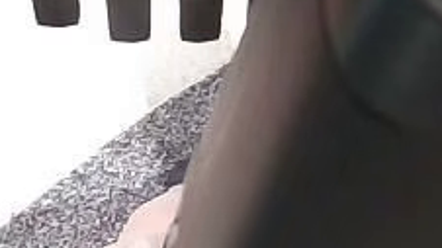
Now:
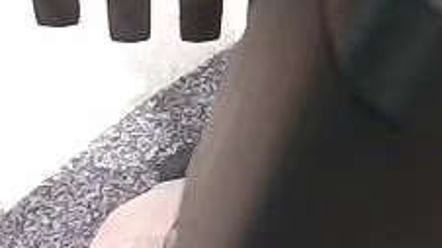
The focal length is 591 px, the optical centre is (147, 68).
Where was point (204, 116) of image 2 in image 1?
[208, 120]
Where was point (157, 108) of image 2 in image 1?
[167, 115]
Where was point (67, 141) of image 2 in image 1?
[78, 146]
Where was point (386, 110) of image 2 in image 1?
on the gripper
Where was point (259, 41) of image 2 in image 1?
on the gripper
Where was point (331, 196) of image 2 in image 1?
on the gripper
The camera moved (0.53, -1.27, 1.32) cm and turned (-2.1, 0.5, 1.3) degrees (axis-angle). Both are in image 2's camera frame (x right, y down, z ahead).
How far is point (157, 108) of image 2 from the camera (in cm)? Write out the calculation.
Same point in image 1: (167, 115)
Lens distortion: small
With the camera's turn undone = (167, 115) rotated by (2.1, -0.5, -1.3) degrees = (163, 93)
Disparity in y = 93 - 108 = -15 px
Pixels from centre = 93 - 68 = 25 px
Depth = (focal length * move down - pixels from centre * move ahead) / disparity = (591 * (-1.27) - 25 * 1.32) / (-15) = (-750.57 - 33) / (-15) = -783.57 / (-15) = 52.2 cm
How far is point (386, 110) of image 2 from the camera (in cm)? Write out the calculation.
Same point in image 1: it moves with the camera, so can't triangulate
Estimated depth: about 5.9 cm
